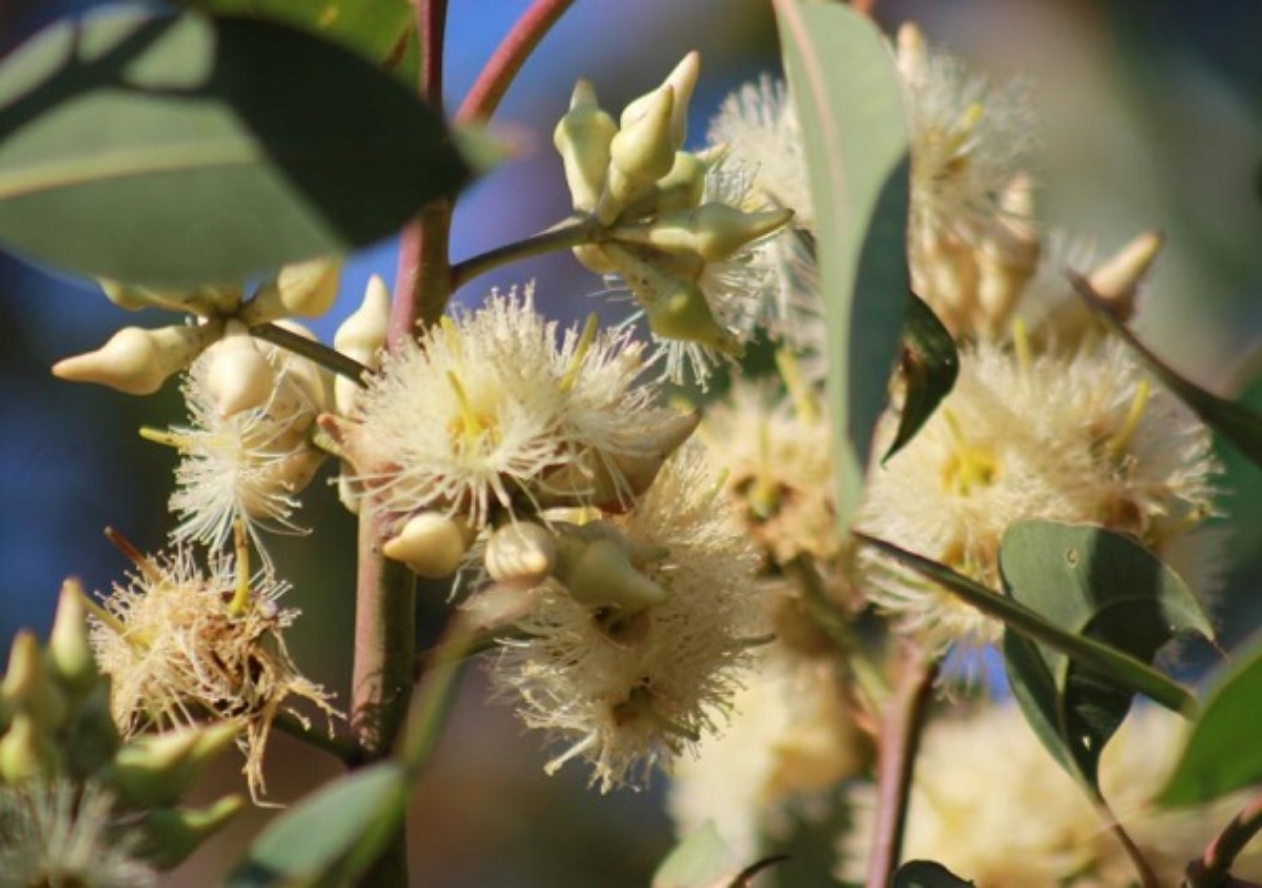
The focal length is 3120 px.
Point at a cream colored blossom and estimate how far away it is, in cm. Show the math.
Position in the image: (1033, 474)
Opposite edges: (861, 562), (1189, 415)
Apparent size = sqrt((1189 - 861)**2 + (562 - 415)**2) = 359 px
Physical size ~ 4.0 cm
Depth = focal length * physical size / apparent size = 3120 * 4.0 / 359 = 34.8 cm
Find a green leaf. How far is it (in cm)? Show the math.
Position in the image: (1046, 628)
Opposite edges: (852, 531), (1193, 708)
Apparent size = sqrt((1193 - 852)**2 + (708 - 531)**2) = 384 px
Physical size ~ 3.6 cm
Depth = focal length * physical size / apparent size = 3120 * 3.6 / 384 = 29.2 cm
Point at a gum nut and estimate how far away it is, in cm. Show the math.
Position in the image: (139, 356)
Opposite edges: (57, 377), (221, 331)
Apparent size = sqrt((221 - 57)**2 + (377 - 331)**2) = 170 px
Physical size ~ 1.6 cm
Depth = focal length * physical size / apparent size = 3120 * 1.6 / 170 = 29.4 cm
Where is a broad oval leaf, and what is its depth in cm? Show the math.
Position in the image: (1094, 611)
Opposite edges: (1073, 775), (1094, 527)
Apparent size = sqrt((1094 - 1073)**2 + (775 - 527)**2) = 249 px
Physical size ~ 2.5 cm
Depth = focal length * physical size / apparent size = 3120 * 2.5 / 249 = 31.3 cm
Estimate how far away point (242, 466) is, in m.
0.31
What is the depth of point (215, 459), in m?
0.32
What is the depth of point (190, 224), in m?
0.26
